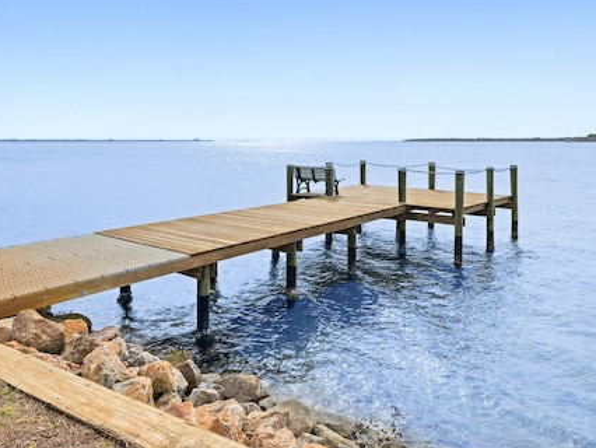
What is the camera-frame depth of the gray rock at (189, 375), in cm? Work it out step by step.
Edge pixels: (183, 360), (197, 387)
Actual size parallel to the image plane: about 35.5 cm
Apparent size = sqrt((197 - 183)^2 + (387 - 360)^2) = 30 px
Focal length: about 530 px
Distance from the camera = focal length * actual size / apparent size = 530 * 35.5 / 30 = 627.2 cm
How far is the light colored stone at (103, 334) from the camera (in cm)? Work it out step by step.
Edge pixels: (91, 338), (119, 328)
Actual size parallel to the image plane: about 38.0 cm
Apparent size = sqrt((119 - 91)^2 + (338 - 328)^2) = 30 px
Distance from the camera = focal length * actual size / apparent size = 530 * 38.0 / 30 = 671.3 cm
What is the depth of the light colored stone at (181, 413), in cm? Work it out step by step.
Edge pixels: (165, 406), (196, 422)
Actual size parallel to the image plane: about 28.8 cm
Apparent size = sqrt((196 - 165)^2 + (422 - 406)^2) = 35 px
Distance from the camera = focal length * actual size / apparent size = 530 * 28.8 / 35 = 436.1 cm
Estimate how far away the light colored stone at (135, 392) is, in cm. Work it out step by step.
Edge pixels: (112, 387), (154, 399)
Actual size parallel to the image plane: about 37.0 cm
Apparent size = sqrt((154 - 112)^2 + (399 - 387)^2) = 44 px
Distance from the camera = focal length * actual size / apparent size = 530 * 37.0 / 44 = 445.7 cm
